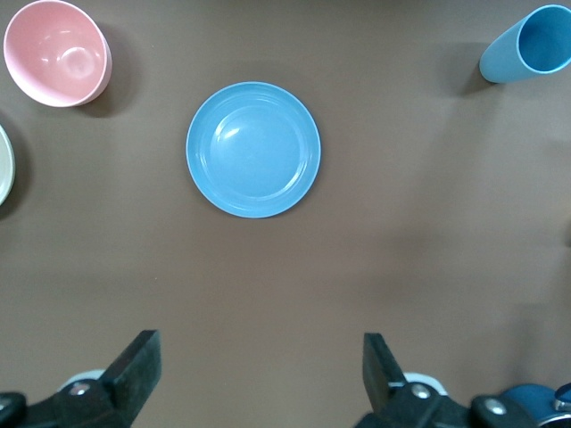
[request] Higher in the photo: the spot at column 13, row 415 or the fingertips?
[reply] the fingertips
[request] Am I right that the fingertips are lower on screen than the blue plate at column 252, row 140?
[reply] yes
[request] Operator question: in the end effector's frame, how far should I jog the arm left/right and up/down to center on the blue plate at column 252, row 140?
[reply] left by 3.9 centimeters and up by 13.1 centimeters
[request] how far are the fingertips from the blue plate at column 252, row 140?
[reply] approx. 40.4 centimeters
